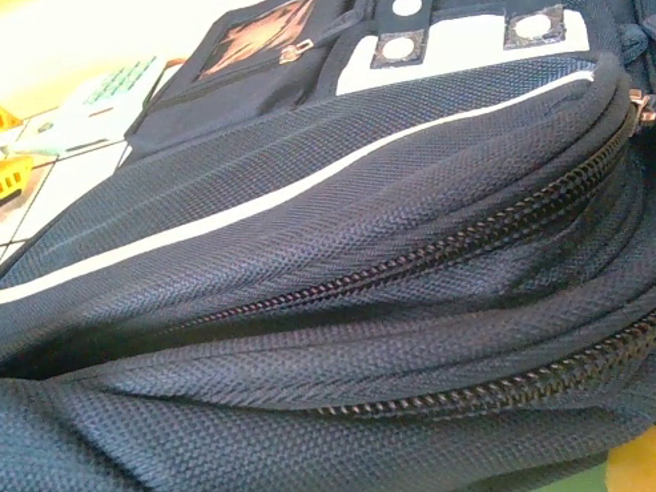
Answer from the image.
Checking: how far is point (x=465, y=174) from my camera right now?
8 centimetres.
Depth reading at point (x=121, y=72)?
Somewhere near 59 centimetres.
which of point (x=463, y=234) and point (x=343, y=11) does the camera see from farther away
Point (x=343, y=11), it's more distant.
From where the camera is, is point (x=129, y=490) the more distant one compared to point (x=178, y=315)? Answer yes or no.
no
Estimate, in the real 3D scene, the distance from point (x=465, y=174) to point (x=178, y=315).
~5 centimetres
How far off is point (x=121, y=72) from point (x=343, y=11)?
Close to 39 centimetres.
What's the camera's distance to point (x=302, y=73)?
About 25 centimetres.
